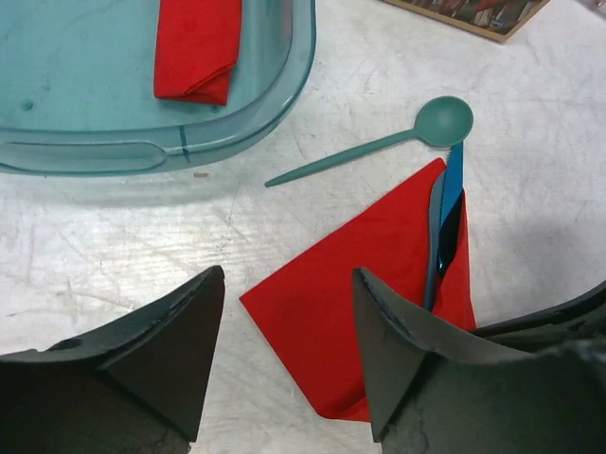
With x increasing rightward, is the step dx from the image centre to the red paper napkin @ (199, 30) positive?
no
Which side edge of the image is the red paper napkin @ (199, 30) not close to, left or right?
right
